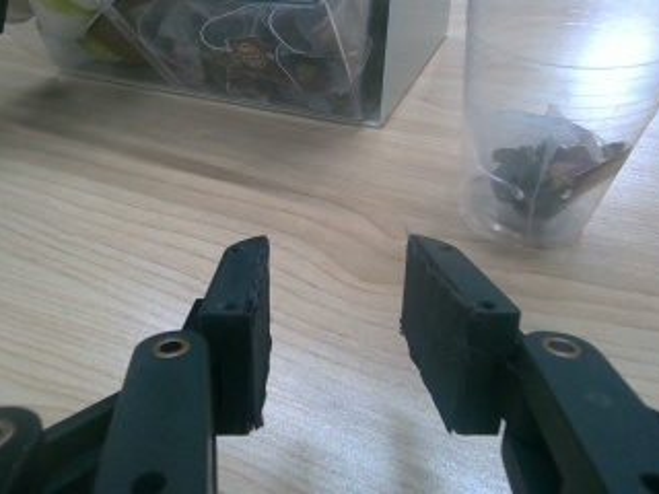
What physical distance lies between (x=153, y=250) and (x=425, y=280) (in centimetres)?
13.5

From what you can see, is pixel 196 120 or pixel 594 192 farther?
pixel 196 120

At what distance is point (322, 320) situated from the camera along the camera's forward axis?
0.518ft

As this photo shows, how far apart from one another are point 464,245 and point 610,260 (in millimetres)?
50

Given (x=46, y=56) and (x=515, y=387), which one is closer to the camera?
(x=515, y=387)

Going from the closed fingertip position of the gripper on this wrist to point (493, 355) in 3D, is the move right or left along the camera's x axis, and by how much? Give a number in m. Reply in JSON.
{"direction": "right", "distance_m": 0.025}

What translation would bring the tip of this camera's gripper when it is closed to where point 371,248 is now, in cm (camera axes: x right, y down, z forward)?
(1.5, -0.6, 6.7)

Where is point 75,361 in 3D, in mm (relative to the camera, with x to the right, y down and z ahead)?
(-90, 40, 151)

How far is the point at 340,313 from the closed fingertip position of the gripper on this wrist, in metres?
0.05

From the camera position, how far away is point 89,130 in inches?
10.30

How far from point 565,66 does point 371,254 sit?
0.09 m

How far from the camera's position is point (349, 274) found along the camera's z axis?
0.560ft

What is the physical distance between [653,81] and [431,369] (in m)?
0.10

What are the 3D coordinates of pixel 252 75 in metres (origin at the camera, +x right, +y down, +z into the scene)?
(-0.041, -0.090, 0.231)

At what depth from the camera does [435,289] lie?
0.281ft

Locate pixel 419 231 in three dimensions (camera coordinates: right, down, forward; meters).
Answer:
(0.036, -0.006, 0.184)

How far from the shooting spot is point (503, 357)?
7.5 cm

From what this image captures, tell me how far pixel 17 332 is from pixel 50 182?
9.9 centimetres

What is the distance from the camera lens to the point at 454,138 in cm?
22.7

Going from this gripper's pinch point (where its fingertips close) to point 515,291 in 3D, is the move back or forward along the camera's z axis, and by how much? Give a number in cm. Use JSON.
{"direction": "forward", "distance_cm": 4.9}

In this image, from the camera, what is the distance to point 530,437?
0.223 ft

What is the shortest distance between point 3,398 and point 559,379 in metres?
0.17

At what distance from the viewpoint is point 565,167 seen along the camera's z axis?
147mm

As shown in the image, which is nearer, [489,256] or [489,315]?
[489,315]

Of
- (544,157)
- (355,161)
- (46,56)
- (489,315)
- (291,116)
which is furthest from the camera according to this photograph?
(46,56)

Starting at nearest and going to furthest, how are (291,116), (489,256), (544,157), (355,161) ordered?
(544,157) < (489,256) < (355,161) < (291,116)

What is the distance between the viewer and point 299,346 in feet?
0.49
